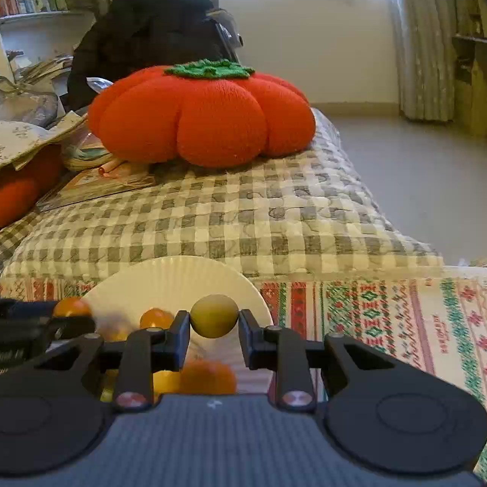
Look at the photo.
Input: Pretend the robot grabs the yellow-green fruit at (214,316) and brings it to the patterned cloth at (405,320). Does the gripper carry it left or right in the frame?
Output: right
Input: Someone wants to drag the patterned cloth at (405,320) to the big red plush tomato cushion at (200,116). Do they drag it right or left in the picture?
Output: left
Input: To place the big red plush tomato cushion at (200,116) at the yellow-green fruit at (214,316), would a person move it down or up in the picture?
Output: down
